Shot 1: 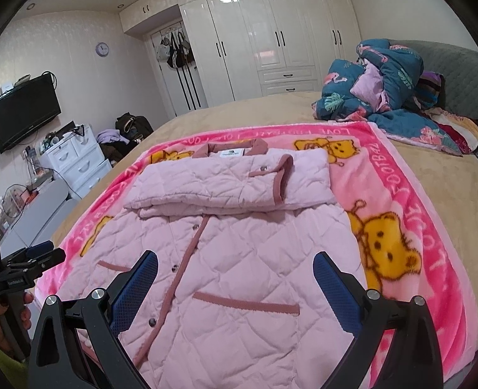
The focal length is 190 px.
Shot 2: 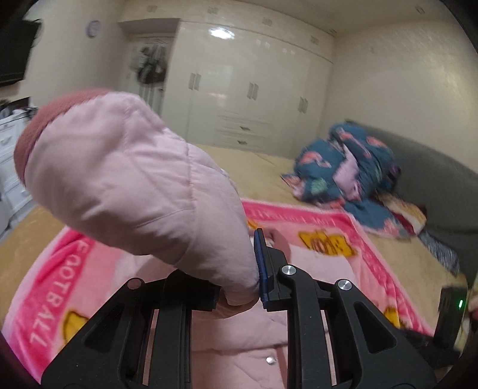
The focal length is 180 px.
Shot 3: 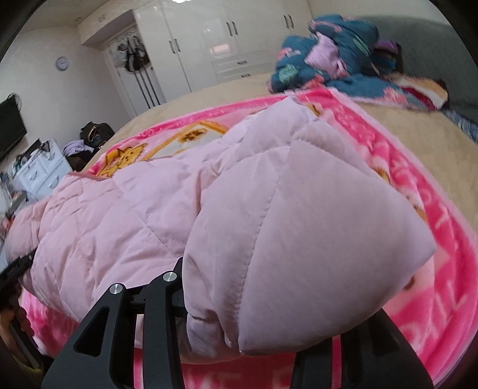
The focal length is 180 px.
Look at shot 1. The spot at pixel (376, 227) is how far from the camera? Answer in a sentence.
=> The depth of the spot at pixel (376, 227) is 10.7 in.
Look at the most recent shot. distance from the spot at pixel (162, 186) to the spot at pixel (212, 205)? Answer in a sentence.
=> From the spot at pixel (162, 186) to the spot at pixel (212, 205) it is 4.1 in.
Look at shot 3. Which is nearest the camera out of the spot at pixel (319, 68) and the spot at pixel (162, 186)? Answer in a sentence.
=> In the comparison between the spot at pixel (319, 68) and the spot at pixel (162, 186), the closer to the camera is the spot at pixel (162, 186).
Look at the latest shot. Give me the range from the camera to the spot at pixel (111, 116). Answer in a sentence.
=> Along the camera's viewing axis, the spot at pixel (111, 116) is 88.9 in out.
